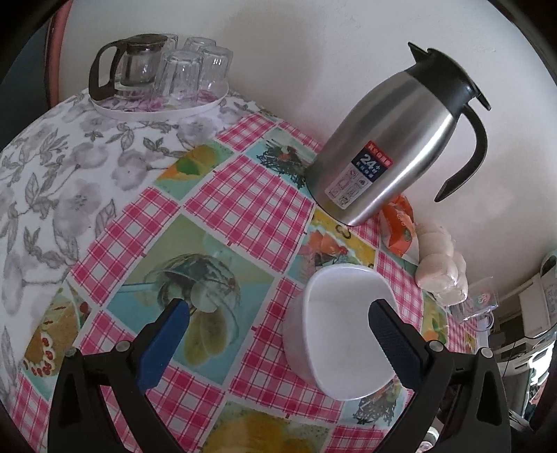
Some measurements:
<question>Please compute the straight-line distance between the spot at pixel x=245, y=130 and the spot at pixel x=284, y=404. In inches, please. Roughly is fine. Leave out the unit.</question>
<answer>14</answer>
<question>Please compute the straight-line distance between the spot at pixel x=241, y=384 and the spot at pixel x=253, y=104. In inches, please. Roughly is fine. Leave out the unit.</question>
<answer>18</answer>
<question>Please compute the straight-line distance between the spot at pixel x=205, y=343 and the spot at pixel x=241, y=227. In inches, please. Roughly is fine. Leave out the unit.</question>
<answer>5</answer>
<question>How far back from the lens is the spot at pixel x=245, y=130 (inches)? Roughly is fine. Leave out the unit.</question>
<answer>12</answer>
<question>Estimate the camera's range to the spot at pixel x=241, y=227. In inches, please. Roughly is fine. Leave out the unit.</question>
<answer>9</answer>
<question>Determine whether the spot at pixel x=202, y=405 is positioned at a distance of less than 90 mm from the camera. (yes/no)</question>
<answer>no</answer>
